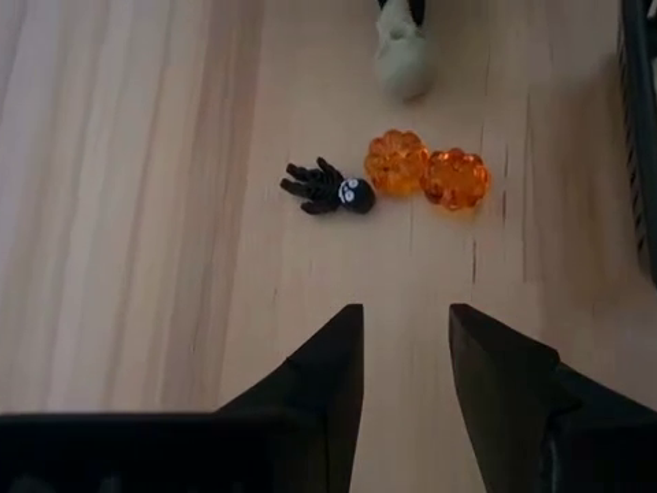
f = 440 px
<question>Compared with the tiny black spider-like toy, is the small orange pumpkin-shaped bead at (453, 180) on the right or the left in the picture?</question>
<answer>right</answer>
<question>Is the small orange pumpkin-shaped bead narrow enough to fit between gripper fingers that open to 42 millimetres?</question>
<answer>yes</answer>
